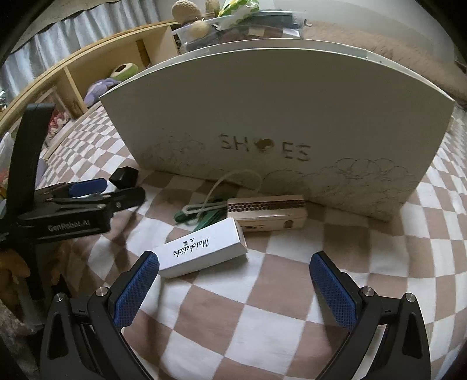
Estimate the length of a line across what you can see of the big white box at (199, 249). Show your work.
True size ≈ 2.4 cm
Edge pixels: (193, 232), (205, 267)
Size in pixels = √((205 − 193)² + (267 − 232)²) = 37 px
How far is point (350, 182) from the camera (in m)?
0.10
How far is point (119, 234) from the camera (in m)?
0.15
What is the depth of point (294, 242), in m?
0.12
